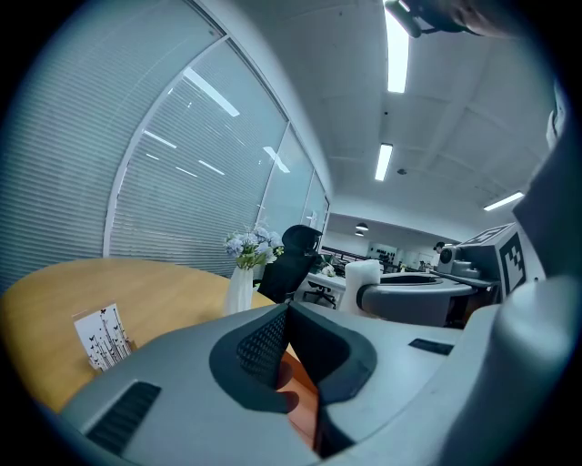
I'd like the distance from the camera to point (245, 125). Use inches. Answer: It's about 36.8 in away.
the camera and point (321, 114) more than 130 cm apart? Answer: Yes.
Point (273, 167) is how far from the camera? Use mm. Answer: Maybe 1406 mm.
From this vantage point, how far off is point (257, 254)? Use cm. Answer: It's 31.7 cm away.
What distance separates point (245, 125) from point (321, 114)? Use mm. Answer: Straight line: 2200 mm.
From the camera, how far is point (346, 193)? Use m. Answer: It's roughly 4.270 m from the lens.
